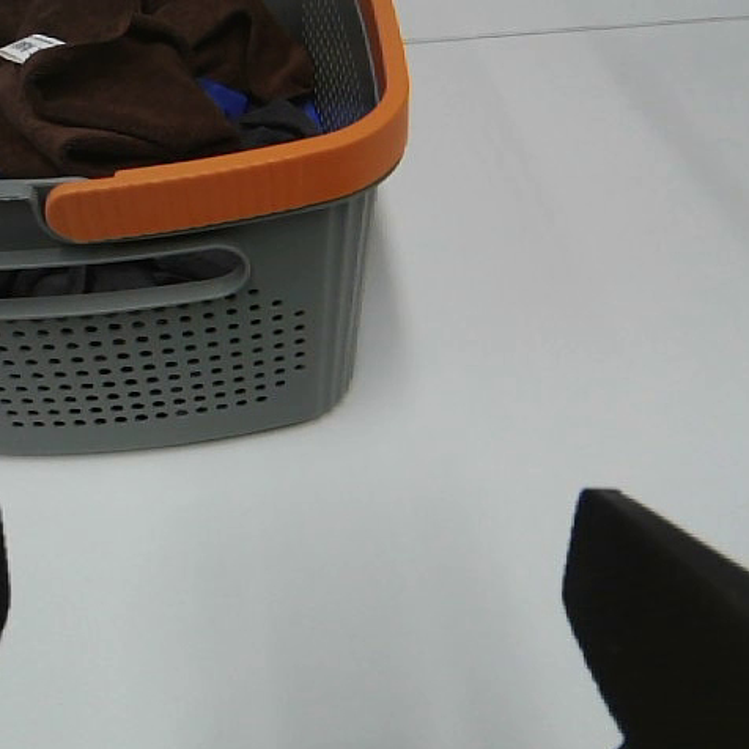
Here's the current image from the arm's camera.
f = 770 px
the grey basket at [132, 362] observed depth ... 358 millimetres.
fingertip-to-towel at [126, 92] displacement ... 82 millimetres left, 50 millimetres up and 342 millimetres forward.
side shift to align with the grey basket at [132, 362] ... 68 millimetres left.
